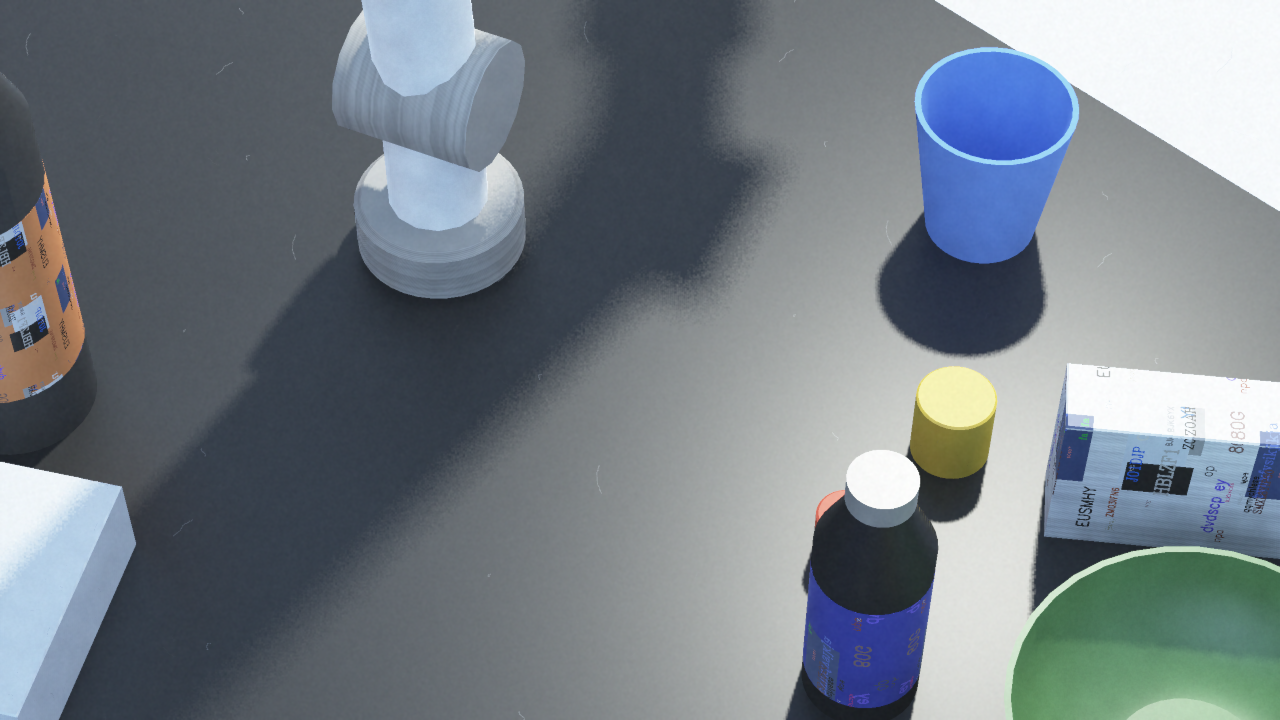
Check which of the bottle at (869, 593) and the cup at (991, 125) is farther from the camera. cup
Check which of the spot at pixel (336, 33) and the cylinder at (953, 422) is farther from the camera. spot at pixel (336, 33)
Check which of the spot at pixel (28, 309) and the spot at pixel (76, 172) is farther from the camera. spot at pixel (76, 172)
